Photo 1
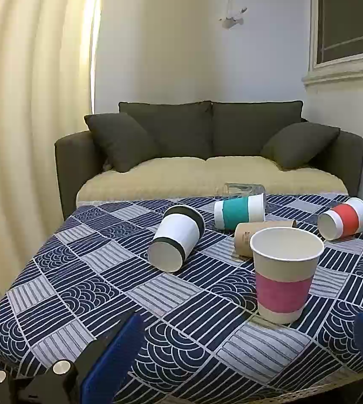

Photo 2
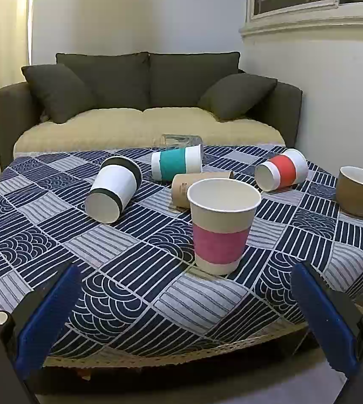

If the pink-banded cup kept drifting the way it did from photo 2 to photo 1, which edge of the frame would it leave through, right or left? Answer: right
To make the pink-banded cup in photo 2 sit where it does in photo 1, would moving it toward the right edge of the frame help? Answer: yes
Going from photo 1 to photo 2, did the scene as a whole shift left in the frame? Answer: yes
